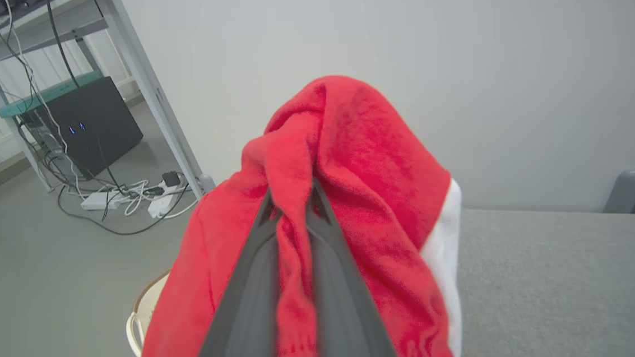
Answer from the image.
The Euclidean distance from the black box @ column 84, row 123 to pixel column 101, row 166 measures 23 centimeters.
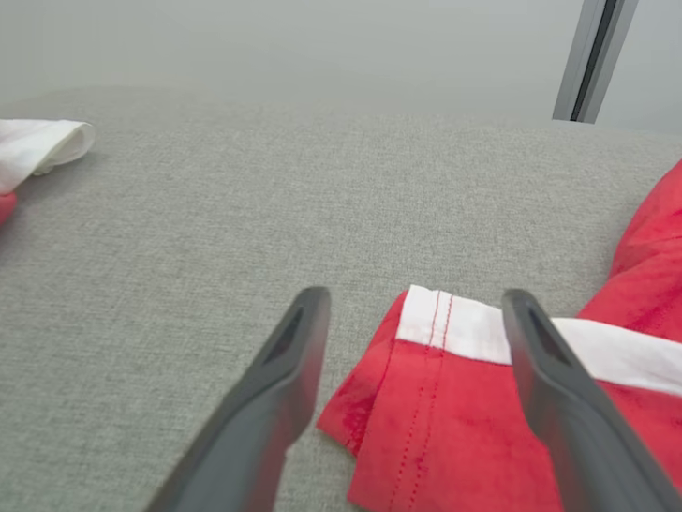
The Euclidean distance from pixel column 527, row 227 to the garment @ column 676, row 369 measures 12 centimeters.
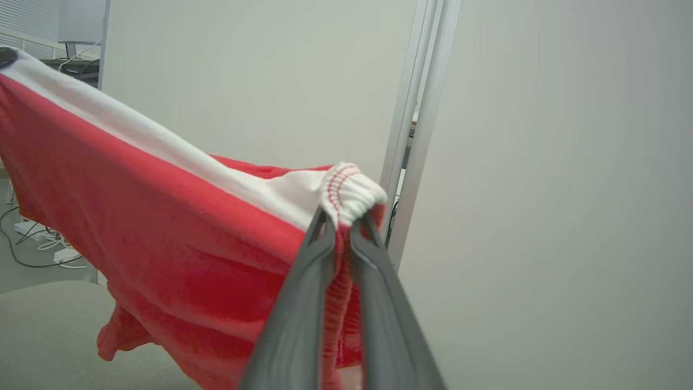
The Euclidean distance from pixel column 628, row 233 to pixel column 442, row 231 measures 27 centimeters.
